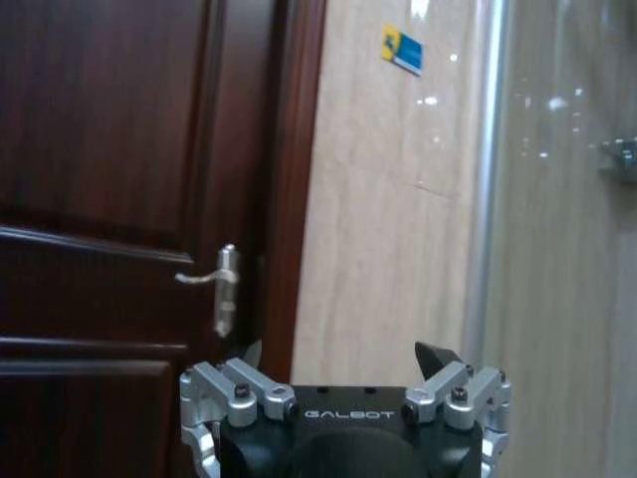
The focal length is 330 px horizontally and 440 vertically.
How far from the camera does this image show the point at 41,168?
54.2 centimetres

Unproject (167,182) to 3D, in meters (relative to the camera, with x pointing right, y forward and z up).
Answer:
(-0.304, 0.626, 0.086)

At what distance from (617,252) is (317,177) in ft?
4.141

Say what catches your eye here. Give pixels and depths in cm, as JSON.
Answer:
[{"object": "silver handle", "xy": [221, 283], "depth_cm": 65.3}, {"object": "dark wooden door", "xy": [119, 198], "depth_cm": 59.0}]

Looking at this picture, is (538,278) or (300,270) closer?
(300,270)

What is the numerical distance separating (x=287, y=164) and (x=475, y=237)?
52.7 cm

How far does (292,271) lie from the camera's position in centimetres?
61.8

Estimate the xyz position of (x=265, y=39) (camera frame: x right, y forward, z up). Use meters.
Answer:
(-0.131, 0.715, 0.336)

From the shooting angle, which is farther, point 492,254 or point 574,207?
point 574,207

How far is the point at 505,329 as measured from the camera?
0.904 metres

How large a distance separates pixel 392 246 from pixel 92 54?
0.653 meters

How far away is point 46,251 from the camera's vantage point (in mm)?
541

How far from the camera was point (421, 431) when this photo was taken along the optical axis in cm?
11.8

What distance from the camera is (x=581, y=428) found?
1147 millimetres

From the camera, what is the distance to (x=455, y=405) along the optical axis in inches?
4.77

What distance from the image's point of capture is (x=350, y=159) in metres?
0.705

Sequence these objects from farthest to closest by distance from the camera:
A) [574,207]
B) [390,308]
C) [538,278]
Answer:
[574,207], [538,278], [390,308]

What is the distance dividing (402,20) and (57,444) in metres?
0.946
